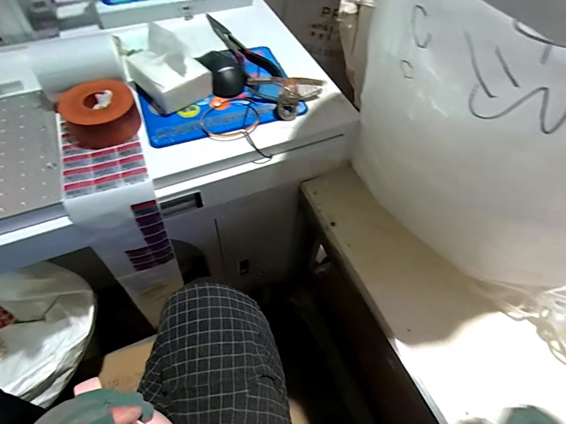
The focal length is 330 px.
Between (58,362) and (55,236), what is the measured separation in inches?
11.12

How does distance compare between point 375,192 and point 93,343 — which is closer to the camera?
point 375,192

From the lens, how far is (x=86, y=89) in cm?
46.4

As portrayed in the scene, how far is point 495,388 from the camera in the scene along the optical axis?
446 mm

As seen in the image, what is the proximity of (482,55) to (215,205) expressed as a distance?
403 millimetres

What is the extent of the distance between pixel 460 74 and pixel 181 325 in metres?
0.411

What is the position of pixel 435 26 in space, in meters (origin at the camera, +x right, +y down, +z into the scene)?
(0.128, -0.157, 0.282)

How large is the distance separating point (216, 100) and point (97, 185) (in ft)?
0.771

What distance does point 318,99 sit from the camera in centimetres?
57.0

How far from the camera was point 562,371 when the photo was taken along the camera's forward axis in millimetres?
471

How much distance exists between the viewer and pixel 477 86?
0.914 ft

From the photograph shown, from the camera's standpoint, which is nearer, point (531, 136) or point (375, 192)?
point (531, 136)

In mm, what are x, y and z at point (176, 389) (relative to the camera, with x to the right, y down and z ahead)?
(-131, 217, 395)

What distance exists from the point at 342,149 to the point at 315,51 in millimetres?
775

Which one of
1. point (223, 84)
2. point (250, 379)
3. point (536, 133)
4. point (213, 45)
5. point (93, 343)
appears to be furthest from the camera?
point (93, 343)

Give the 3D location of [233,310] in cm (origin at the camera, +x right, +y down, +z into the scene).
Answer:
(-6.8, 13.5, 44.4)

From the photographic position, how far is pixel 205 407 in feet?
1.239

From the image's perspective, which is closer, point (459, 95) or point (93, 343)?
point (459, 95)

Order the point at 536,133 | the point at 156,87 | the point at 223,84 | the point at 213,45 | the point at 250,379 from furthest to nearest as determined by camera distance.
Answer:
the point at 213,45 > the point at 223,84 > the point at 156,87 > the point at 250,379 > the point at 536,133

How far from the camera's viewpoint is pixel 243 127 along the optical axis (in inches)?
20.59

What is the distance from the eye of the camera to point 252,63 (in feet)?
2.003

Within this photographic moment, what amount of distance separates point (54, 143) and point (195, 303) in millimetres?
329

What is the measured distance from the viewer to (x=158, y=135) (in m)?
0.505
